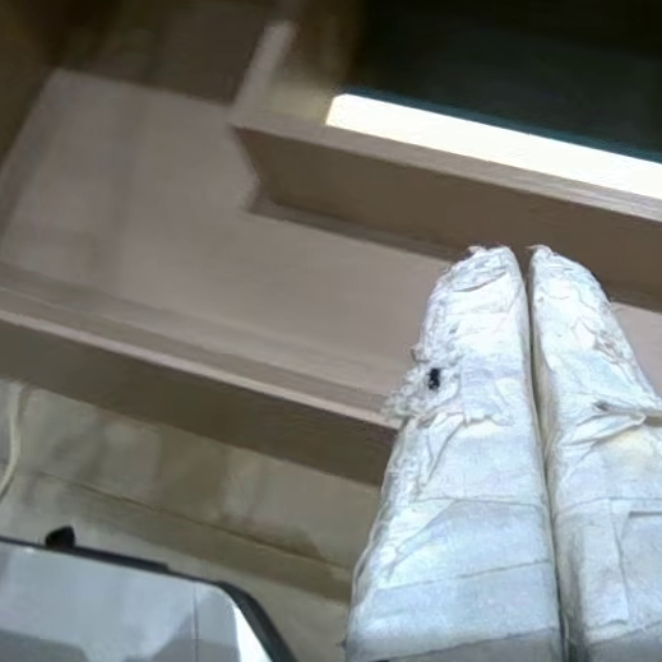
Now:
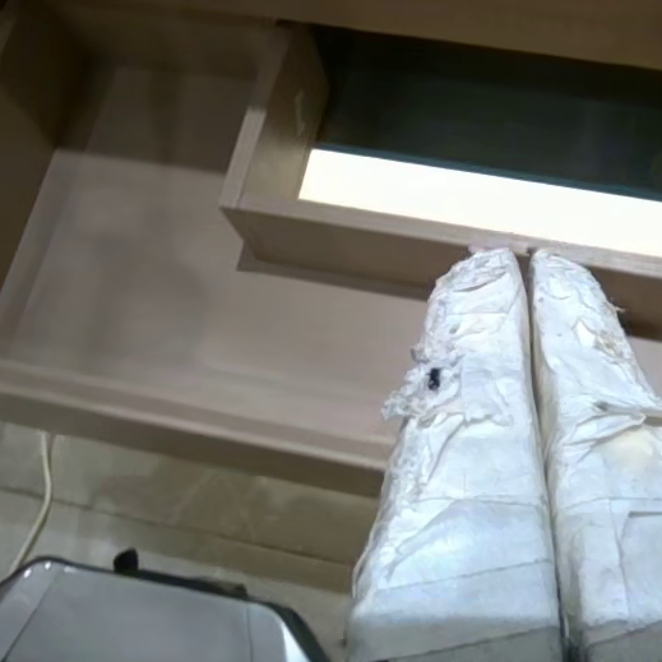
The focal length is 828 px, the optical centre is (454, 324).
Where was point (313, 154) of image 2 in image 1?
[340, 98]
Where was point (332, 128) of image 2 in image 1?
[365, 69]
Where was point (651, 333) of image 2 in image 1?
out of view
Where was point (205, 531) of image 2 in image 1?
[185, 516]
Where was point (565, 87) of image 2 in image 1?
[631, 45]
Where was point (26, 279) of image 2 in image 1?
[6, 206]
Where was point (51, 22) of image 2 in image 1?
out of view
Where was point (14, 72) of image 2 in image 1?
out of view
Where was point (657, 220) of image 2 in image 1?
out of view
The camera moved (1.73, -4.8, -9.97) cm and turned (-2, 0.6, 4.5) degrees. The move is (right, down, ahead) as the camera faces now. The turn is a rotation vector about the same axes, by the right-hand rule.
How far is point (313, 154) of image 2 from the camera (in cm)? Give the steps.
Match in image 1: (340, 98)
Lens distortion: small
With the camera's turn undone = (340, 98) rotated by (2, -0.6, -4.5) degrees = (311, 76)
Parallax in y = 76 - 154 = -78 px
Pixels from centre = 76 - 324 = -248 px
Depth = (focal length * move down - pixels from centre * move ahead) / parallax = (828 * (-4.8) - (-248) * (-9.97)) / (-78) = (-3974.4 - 2472.56) / (-78) = -6446.96 / (-78) = 82.7 cm
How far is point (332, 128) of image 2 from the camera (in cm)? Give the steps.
Match in image 1: (365, 69)
Lens distortion: small
With the camera's turn undone = (365, 69) rotated by (2, -0.6, -4.5) degrees = (334, 45)
Parallax in y = 45 - 128 = -83 px
Pixels from centre = 45 - 324 = -279 px
Depth = (focal length * move down - pixels from centre * move ahead) / parallax = (828 * (-4.8) - (-279) * (-9.97)) / (-83) = (-3974.4 - 2781.63) / (-83) = -6756.03 / (-83) = 81.4 cm
